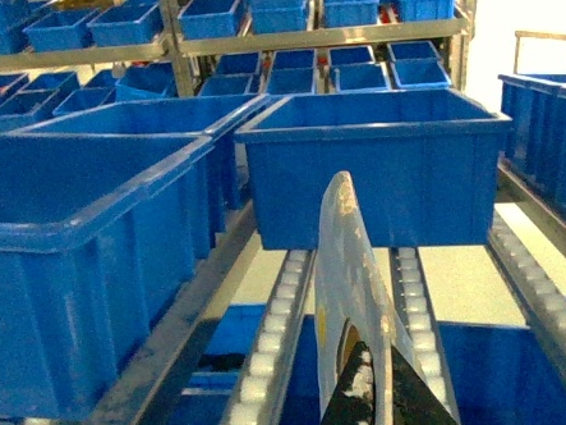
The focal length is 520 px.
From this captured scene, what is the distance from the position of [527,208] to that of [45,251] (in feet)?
2.32

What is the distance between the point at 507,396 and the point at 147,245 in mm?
697

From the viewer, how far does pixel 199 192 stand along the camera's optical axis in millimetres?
620

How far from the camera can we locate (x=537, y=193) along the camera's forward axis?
776 mm

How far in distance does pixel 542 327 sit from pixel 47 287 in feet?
1.48

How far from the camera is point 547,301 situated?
1.728 ft

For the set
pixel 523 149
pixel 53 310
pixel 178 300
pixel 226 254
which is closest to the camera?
pixel 53 310

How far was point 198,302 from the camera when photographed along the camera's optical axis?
0.55m

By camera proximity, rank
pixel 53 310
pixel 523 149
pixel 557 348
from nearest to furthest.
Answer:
pixel 53 310
pixel 557 348
pixel 523 149

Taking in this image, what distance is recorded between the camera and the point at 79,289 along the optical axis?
0.37m

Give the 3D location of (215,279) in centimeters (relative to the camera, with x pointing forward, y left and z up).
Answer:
(60.2, 7.7, -7.8)

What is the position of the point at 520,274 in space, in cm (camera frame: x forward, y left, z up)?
(60.1, -28.9, -7.5)

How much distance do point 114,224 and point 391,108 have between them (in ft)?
2.47

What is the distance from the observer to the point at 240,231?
28.81 inches

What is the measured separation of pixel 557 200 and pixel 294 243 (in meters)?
0.39

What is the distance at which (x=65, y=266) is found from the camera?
360mm

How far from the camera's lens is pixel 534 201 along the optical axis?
75.5cm

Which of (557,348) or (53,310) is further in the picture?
(557,348)

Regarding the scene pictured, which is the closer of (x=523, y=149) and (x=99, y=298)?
(x=99, y=298)

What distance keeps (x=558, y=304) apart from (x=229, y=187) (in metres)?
0.45

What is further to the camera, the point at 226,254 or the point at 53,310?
the point at 226,254

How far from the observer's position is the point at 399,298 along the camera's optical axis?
57.5cm

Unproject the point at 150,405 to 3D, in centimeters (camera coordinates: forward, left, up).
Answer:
(40.1, 10.3, -15.0)
